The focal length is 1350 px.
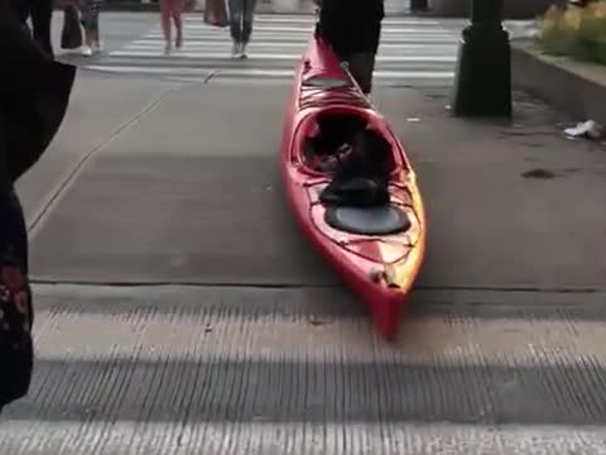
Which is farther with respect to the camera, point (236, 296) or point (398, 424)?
point (236, 296)

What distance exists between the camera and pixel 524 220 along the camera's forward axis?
755 centimetres

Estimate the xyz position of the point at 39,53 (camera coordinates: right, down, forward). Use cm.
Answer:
(-61, -40, 314)

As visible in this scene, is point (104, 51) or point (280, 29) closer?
point (104, 51)

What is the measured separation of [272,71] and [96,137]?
703 centimetres

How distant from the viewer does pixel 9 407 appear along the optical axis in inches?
186

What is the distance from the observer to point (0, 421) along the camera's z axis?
461cm

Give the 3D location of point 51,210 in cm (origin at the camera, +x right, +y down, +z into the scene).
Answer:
(-145, -10, 776)

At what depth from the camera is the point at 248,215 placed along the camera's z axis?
25.2ft

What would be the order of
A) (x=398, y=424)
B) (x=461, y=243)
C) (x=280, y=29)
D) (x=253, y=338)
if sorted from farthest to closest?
(x=280, y=29)
(x=461, y=243)
(x=253, y=338)
(x=398, y=424)

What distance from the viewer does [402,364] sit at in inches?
206

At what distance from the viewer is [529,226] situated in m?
7.42

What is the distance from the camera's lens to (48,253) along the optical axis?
689 cm

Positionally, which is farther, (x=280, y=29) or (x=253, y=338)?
(x=280, y=29)

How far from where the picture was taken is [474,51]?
1153 centimetres

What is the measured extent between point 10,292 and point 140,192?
515 centimetres

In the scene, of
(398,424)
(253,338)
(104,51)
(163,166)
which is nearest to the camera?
(398,424)

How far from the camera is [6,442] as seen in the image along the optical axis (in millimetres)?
4432

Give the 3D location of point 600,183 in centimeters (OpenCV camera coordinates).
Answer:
(189, -28, 855)

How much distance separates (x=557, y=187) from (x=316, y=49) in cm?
230

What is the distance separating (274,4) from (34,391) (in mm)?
30724

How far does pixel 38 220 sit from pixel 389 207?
2.23m

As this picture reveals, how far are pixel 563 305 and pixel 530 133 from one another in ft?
15.9
